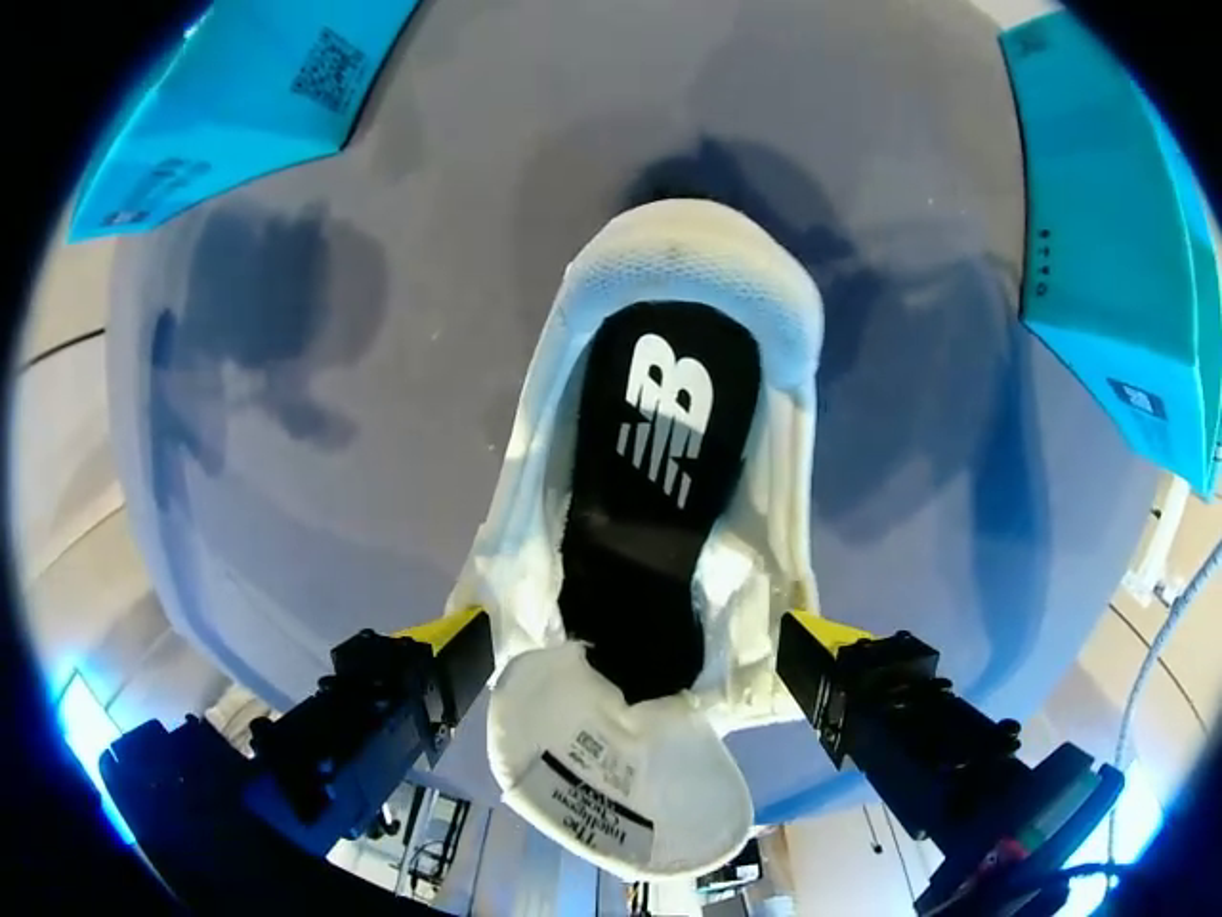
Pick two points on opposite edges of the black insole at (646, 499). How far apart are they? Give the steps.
Actual size ≈ 5.6 cm
Edge pixels: (572, 484), (718, 514)
Size in pixels = √((718 - 572)² + (514 - 484)²) = 149 px
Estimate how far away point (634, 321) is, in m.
0.12
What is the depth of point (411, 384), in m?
0.17
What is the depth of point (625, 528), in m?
0.15
